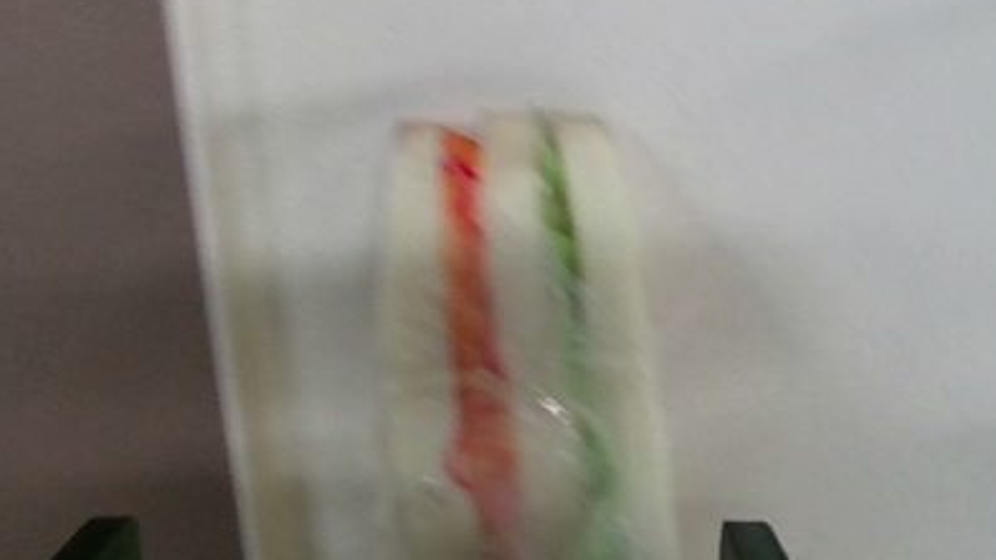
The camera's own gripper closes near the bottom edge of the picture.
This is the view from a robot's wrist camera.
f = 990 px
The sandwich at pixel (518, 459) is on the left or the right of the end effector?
Right

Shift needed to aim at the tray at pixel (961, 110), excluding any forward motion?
Right 10.7 centimeters, up 6.8 centimeters

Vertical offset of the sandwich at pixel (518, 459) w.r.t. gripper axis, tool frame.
Up 1.1 centimeters

